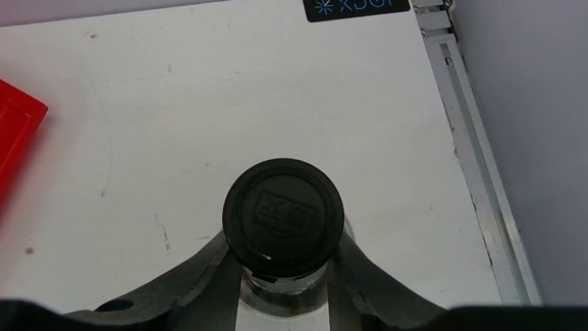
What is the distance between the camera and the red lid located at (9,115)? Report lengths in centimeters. Approximately 31.6 cm.
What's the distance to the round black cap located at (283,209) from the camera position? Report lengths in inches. Approximately 4.5 in.
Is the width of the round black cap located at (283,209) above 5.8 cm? Nope.
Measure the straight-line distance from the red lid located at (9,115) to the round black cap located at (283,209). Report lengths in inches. Approximately 12.3 in.
